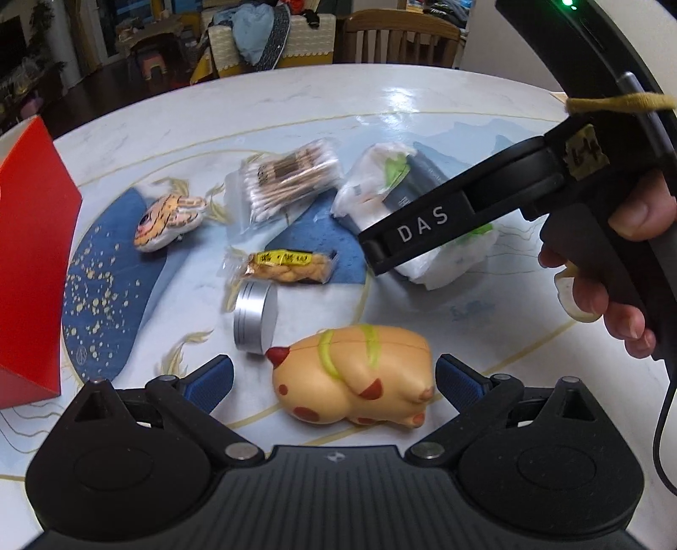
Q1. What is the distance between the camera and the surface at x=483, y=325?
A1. 19.2 centimetres.

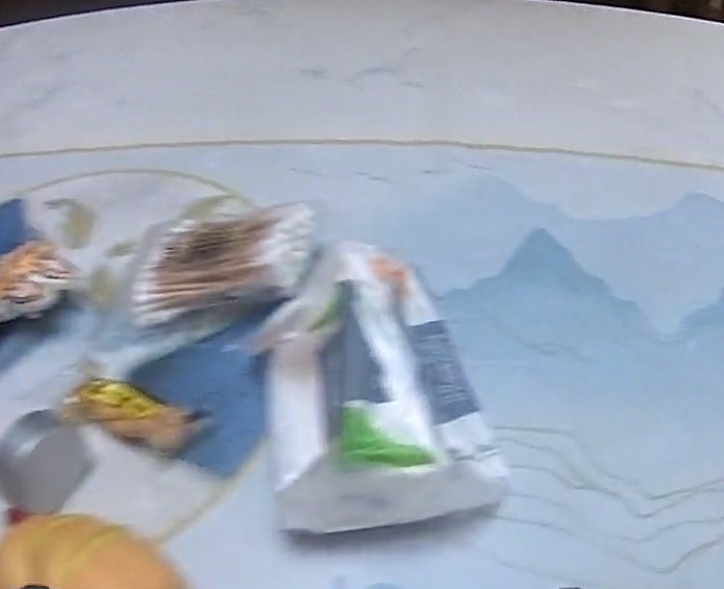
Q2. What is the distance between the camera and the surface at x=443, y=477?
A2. 24.1 centimetres.

